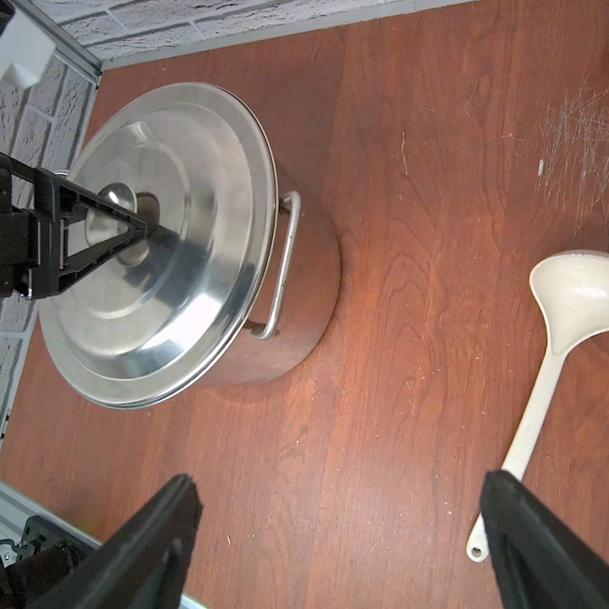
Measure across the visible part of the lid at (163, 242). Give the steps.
Physical span ≈ 25.8 cm
Opposite edges: (125, 407), (200, 83)
Span in pixels = √((200 − 125)² + (407 − 83)²) = 333 px
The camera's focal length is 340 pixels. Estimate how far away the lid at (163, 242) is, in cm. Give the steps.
Depth = focal length × physical span ÷ span in pixels = 340 × 25.8 ÷ 333 = 26.3 cm
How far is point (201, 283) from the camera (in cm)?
25.0
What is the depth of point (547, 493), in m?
0.300
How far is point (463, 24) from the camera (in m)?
0.405
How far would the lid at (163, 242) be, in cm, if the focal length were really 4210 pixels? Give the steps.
Depth = focal length × physical span ÷ span in pixels = 4210 × 25.8 ÷ 333 = 326.2 cm
